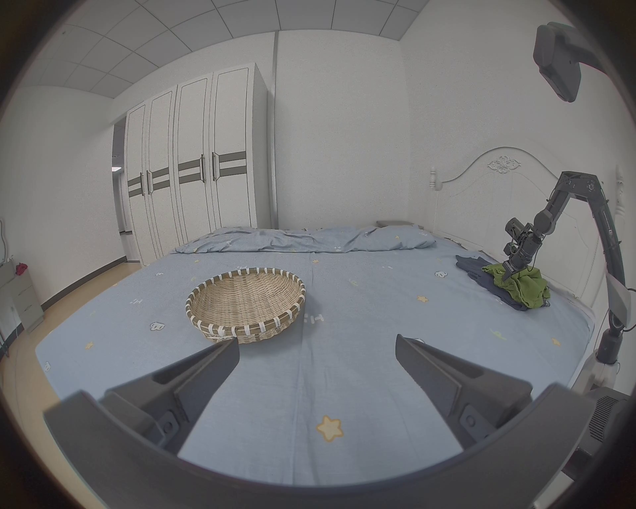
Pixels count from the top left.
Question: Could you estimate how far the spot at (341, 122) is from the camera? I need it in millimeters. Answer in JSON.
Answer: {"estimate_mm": 1558}

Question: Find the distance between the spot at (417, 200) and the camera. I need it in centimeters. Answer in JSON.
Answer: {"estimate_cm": 163.6}

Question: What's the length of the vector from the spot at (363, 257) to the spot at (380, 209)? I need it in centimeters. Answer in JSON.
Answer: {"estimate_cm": 128.4}

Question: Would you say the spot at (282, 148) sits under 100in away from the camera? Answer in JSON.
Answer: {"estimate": true}

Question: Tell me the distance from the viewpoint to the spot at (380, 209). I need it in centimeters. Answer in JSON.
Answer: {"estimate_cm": 186.6}

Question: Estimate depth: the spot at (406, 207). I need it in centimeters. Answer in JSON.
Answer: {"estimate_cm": 187.1}

